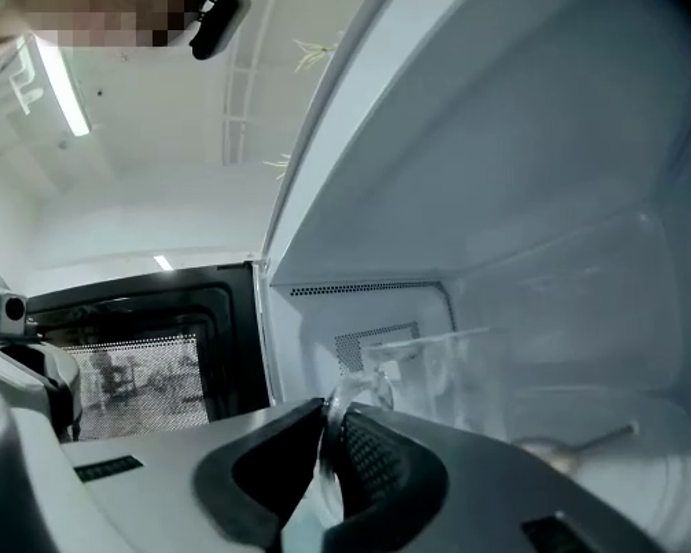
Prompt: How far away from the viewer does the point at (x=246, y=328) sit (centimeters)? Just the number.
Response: 17.5

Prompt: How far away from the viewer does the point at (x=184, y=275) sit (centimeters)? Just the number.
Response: 15.9

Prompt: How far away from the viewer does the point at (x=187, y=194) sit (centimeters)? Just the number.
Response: 217.4

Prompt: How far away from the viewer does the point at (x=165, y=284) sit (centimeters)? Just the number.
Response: 15.1

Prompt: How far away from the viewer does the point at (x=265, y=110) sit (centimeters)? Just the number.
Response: 198.6

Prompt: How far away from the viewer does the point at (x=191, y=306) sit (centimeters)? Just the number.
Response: 15.9

